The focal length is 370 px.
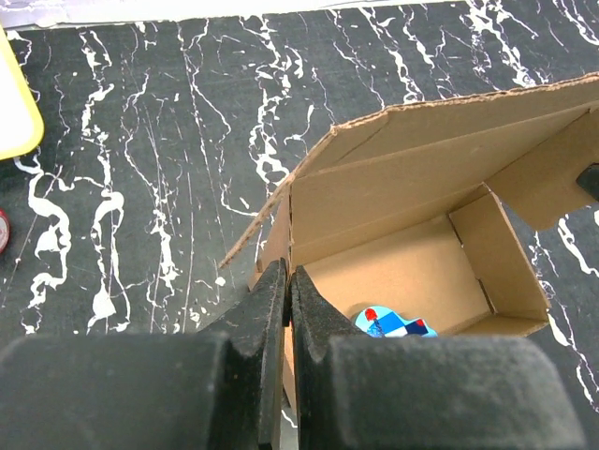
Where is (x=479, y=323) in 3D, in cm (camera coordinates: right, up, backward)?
(14.7, -7.6, -28.7)

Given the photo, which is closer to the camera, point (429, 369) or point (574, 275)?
point (429, 369)

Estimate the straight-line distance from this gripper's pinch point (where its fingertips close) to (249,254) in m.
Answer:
0.13

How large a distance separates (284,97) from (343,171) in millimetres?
224

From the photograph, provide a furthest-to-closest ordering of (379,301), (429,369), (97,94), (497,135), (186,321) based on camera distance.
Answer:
(97,94)
(379,301)
(186,321)
(497,135)
(429,369)

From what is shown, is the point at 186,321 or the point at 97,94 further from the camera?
the point at 97,94

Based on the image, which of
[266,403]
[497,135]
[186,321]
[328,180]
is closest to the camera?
[266,403]

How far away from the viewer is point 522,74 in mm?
394

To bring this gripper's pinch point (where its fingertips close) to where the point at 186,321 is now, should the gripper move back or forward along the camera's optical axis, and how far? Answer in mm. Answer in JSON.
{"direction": "forward", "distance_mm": 104}

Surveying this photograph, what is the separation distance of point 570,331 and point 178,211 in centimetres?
33.0

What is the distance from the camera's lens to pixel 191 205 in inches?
11.14

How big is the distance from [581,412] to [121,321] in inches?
13.55

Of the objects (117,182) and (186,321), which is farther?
(117,182)

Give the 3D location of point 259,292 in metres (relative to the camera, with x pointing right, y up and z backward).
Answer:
(-0.010, -0.019, -0.109)

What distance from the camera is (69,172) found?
10.90 inches

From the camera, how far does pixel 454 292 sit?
29.2 centimetres

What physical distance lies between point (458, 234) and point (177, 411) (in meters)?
0.31

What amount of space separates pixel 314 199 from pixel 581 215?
32.3 cm

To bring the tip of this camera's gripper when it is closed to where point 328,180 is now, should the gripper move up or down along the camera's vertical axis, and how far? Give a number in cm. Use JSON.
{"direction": "up", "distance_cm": 3.6}

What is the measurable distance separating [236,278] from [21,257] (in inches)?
5.85

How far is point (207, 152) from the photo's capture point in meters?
0.30

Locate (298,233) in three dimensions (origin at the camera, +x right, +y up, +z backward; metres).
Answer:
(0.003, -0.003, -0.188)

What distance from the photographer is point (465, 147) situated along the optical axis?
0.524 feet

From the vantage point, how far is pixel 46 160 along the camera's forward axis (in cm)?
27.7

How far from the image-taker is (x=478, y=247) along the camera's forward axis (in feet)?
0.95

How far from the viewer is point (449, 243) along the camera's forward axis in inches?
11.93

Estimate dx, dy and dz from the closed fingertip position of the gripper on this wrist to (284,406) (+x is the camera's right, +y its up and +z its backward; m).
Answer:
(-0.003, -0.101, -0.096)
